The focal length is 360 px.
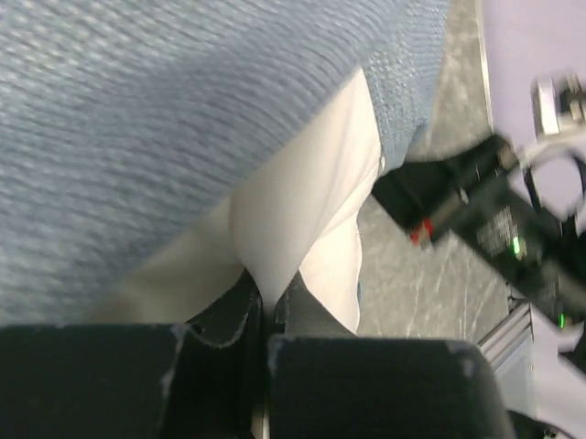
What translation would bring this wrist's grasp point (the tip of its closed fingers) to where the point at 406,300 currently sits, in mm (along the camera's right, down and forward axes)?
(163, 90, 341)

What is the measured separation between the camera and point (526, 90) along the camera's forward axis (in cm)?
56.6

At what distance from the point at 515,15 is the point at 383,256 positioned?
17.25 inches

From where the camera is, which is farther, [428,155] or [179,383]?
[428,155]

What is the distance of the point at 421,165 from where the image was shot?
0.955 ft

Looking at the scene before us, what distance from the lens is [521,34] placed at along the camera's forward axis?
1.799 feet

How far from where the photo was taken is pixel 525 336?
691mm

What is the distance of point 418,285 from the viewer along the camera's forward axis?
0.503m

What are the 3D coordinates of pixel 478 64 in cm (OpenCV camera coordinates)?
(28.4, -24.0, 54.0)

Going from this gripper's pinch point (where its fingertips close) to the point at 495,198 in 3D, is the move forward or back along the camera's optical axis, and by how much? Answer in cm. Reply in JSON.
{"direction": "forward", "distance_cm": 10.9}

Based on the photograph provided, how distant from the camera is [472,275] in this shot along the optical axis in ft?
1.887

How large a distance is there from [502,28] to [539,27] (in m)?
0.054

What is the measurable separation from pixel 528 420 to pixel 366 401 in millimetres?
570

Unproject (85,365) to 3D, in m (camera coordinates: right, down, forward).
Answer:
(-0.018, 0.013, 0.032)

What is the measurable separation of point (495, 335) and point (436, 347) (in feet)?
2.355

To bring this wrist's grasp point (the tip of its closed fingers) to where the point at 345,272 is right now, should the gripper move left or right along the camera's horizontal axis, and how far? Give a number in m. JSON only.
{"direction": "right", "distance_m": 0.029}

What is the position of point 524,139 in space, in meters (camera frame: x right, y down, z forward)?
(0.390, -0.138, 0.594)

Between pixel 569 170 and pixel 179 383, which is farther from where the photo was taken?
pixel 569 170

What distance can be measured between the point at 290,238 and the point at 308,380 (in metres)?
0.094

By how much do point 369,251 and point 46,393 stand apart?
43.1cm

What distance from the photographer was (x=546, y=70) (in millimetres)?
538

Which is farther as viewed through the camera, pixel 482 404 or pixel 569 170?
pixel 569 170

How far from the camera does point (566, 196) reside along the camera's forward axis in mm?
568

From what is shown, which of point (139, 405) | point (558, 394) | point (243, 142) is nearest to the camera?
point (139, 405)

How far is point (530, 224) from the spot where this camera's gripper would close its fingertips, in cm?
20.6

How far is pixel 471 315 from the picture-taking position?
1.922ft

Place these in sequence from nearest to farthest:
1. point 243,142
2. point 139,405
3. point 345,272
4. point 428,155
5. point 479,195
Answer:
point 139,405, point 243,142, point 345,272, point 479,195, point 428,155
